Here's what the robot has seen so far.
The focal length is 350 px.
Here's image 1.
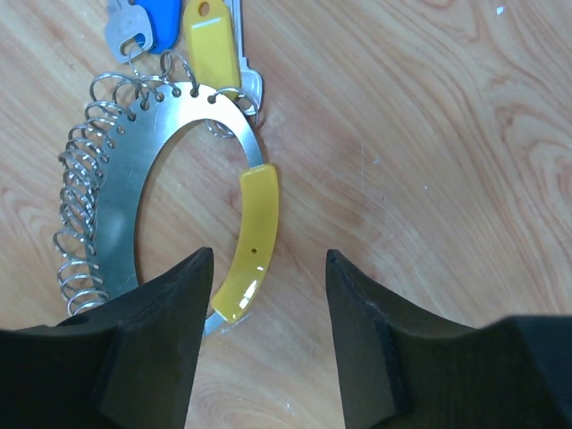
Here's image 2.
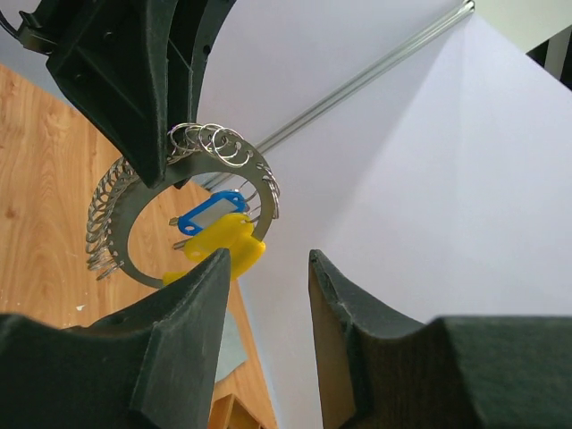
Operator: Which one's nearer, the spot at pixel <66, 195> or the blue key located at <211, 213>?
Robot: the blue key located at <211, 213>
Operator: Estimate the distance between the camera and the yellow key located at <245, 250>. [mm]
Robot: 191mm
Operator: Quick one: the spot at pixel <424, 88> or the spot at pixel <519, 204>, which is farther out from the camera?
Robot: the spot at pixel <424, 88>
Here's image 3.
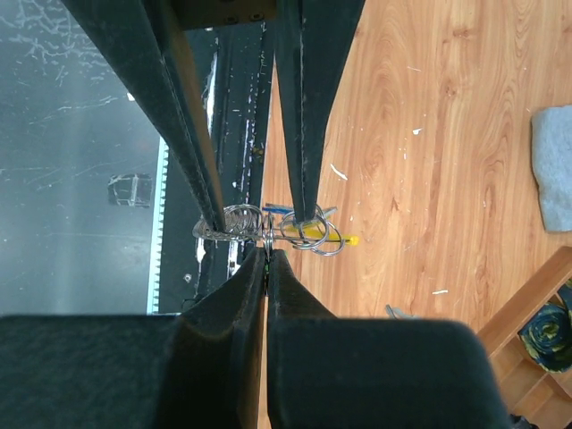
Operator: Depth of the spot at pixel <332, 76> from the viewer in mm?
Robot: 95mm
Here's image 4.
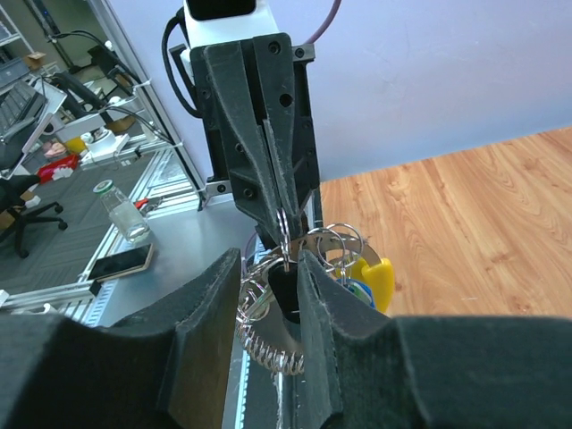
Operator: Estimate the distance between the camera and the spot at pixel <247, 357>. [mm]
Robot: 556mm
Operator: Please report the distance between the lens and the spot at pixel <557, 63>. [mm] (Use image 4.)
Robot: 724mm
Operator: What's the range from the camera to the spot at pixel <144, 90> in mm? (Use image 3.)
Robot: 90mm
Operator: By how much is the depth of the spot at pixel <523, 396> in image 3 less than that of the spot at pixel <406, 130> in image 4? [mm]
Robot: 309mm
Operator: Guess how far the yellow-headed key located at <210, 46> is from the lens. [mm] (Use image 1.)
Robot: 152mm
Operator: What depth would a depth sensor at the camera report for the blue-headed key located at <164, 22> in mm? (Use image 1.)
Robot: 153mm
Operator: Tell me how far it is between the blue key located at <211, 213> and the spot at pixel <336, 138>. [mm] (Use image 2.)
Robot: 881mm
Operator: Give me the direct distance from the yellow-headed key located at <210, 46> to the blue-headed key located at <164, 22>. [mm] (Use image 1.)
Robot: 24mm
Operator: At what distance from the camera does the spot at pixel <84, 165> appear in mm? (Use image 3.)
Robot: 474mm
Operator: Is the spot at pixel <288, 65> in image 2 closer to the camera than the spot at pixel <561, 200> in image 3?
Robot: no
